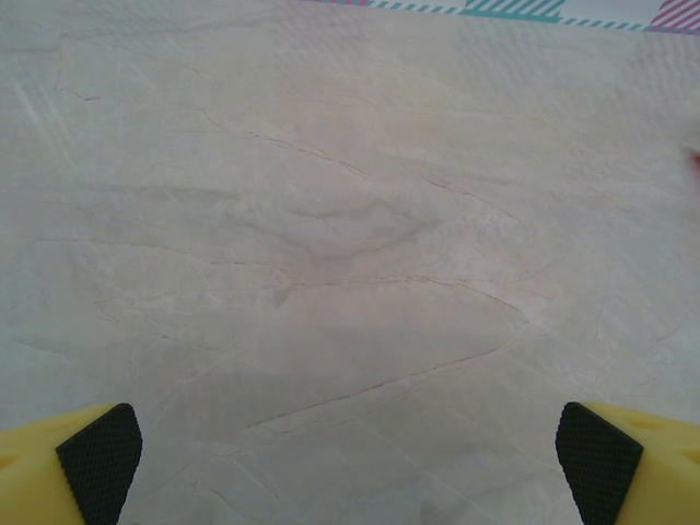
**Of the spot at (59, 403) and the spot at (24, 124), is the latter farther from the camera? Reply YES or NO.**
YES

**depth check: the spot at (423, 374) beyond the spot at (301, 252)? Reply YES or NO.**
NO

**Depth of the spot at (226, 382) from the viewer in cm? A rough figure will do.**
roughly 15 cm

